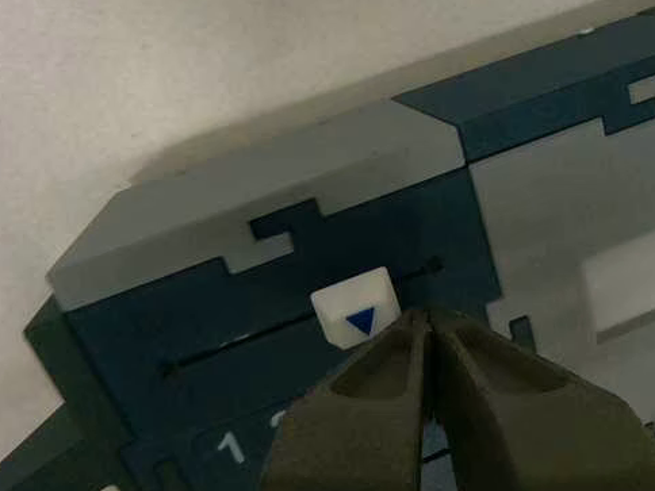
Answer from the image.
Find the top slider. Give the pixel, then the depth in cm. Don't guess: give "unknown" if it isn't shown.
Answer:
(356, 310), 14.4cm
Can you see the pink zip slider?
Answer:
no
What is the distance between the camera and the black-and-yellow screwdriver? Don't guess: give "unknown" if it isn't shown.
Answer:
unknown
